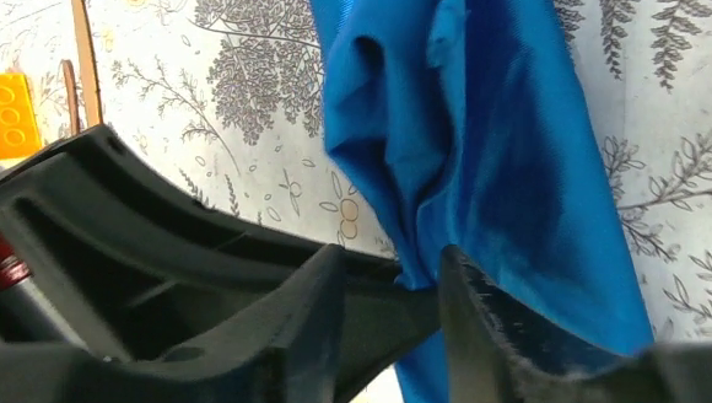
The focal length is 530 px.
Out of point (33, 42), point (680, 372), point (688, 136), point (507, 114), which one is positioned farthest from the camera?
point (33, 42)

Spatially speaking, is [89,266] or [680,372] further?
[89,266]

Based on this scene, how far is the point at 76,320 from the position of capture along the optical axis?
0.416 ft

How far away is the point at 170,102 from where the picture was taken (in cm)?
28.5

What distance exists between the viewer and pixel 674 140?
0.126 m

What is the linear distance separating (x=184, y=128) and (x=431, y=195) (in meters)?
0.178

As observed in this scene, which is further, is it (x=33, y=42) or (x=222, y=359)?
(x=33, y=42)

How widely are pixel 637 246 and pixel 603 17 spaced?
6.1 cm

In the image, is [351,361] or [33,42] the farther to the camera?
[33,42]

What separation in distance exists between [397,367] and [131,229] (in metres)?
0.098

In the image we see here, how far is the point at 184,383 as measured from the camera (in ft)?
0.146

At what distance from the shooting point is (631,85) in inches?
5.12

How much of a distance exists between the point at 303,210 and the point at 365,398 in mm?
83

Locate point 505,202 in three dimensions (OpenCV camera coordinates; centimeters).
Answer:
(4.3, 0.0, 15.1)

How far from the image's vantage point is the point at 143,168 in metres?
0.168

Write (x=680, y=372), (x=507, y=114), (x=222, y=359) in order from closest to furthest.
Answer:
(x=680, y=372), (x=222, y=359), (x=507, y=114)

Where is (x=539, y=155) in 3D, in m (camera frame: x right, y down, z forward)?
(0.050, -0.013, 0.141)

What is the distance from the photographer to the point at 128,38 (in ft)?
0.990

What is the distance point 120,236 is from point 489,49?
0.345ft

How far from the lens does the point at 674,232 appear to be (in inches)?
5.12

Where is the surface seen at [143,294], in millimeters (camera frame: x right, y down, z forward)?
(-52, 23, 135)

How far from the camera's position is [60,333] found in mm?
129

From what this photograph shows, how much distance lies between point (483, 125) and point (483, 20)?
0.095 ft
